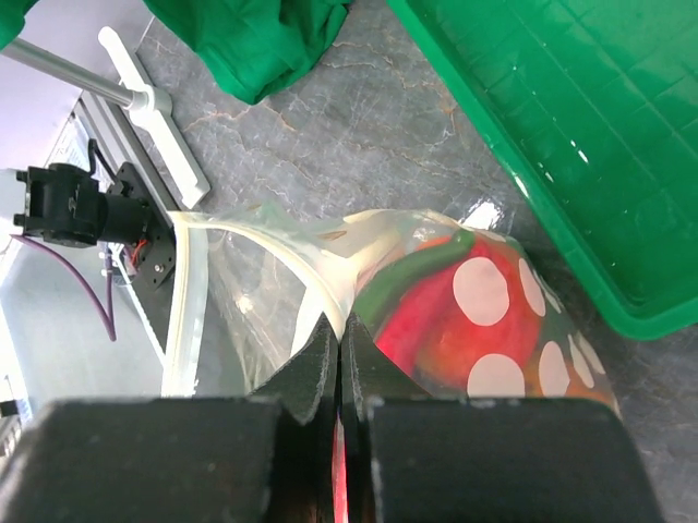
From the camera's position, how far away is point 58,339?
0.700 meters

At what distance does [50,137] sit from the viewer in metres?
0.740

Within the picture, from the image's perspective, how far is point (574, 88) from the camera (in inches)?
12.25

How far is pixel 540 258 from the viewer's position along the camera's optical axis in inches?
12.48

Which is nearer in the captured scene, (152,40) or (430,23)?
(430,23)

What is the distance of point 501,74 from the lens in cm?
34.1

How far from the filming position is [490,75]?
0.346 metres

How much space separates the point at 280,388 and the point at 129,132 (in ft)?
2.192

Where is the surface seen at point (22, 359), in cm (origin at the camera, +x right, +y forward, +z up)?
(-58.8, 76.5, -17.5)

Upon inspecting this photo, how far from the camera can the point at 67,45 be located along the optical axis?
25.69 inches

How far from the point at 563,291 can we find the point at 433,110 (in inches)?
7.31

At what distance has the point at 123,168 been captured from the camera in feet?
2.001

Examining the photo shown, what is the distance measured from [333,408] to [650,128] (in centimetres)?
31.9

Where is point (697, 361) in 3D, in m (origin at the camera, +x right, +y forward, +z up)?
(0.220, 0.264, -0.062)

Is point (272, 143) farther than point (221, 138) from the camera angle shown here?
No

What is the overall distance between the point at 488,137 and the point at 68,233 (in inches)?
17.44

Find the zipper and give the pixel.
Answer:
[182,316]

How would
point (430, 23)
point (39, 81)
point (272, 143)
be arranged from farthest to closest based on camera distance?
point (39, 81), point (272, 143), point (430, 23)
